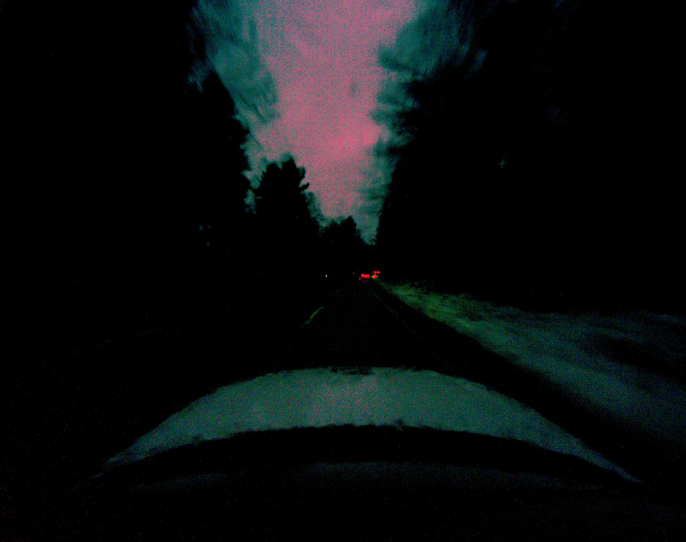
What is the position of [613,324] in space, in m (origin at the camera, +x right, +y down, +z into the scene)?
(4.82, 0.98, 4.65)

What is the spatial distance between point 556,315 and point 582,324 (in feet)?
4.99

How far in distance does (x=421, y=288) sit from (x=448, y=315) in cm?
1120

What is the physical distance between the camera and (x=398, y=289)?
809 inches

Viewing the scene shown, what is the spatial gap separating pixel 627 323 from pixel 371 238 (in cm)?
5020

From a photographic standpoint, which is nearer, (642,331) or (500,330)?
(642,331)

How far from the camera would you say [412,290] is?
63.3 ft

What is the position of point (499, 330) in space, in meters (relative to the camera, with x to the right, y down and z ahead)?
(3.82, 1.52, 6.48)

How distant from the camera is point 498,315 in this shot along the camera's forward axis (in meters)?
8.14

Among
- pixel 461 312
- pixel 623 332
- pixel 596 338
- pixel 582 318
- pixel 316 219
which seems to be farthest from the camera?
pixel 316 219

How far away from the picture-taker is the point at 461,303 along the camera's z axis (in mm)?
11191

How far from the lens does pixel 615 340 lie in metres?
4.26

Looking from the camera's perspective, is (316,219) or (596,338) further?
(316,219)

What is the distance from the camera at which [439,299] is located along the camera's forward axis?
13.2 meters

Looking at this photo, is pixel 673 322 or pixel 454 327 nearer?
pixel 673 322

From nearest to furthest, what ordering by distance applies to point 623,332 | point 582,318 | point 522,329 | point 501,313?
point 623,332 → point 582,318 → point 522,329 → point 501,313

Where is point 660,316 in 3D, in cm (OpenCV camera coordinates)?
(507, 74, 415)

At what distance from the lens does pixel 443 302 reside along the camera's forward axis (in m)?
12.3

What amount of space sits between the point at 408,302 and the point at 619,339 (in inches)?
311

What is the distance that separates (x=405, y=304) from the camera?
11393mm

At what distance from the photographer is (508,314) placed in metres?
8.05

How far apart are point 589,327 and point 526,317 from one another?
2.43 m

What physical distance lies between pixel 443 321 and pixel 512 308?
3121mm
